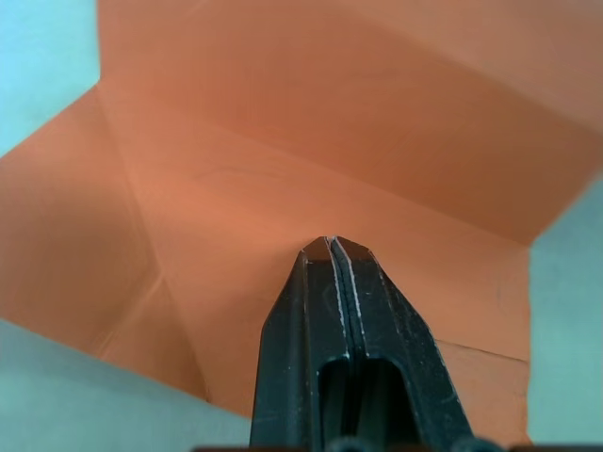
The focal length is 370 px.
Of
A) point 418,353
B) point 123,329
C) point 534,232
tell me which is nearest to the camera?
point 418,353

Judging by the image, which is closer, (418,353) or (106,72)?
(418,353)

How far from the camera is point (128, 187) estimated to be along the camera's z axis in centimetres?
9.8

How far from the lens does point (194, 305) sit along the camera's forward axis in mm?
90

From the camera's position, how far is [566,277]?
0.376ft

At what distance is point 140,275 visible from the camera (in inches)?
3.55

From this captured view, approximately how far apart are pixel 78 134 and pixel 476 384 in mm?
128

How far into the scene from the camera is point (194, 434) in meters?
0.08

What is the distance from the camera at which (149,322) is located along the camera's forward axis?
8.6 cm

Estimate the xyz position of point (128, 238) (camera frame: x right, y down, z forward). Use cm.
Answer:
(-4.3, 0.3, 9.2)

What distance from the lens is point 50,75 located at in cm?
10.4

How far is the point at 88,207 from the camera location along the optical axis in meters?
0.09

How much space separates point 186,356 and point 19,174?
6.0 centimetres

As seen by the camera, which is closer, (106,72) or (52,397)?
(52,397)

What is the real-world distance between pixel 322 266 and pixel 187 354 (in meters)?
0.04

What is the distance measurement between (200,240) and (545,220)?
108 mm

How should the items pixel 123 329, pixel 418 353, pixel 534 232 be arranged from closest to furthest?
pixel 418 353, pixel 123 329, pixel 534 232

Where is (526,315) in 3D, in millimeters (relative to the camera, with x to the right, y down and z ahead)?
(67, 27, 110)

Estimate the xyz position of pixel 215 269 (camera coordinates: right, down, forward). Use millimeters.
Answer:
(-22, 11, 94)

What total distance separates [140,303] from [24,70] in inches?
2.90

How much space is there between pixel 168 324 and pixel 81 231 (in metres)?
0.03

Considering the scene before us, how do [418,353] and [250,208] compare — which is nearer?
[418,353]

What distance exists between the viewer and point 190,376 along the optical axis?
0.08 m
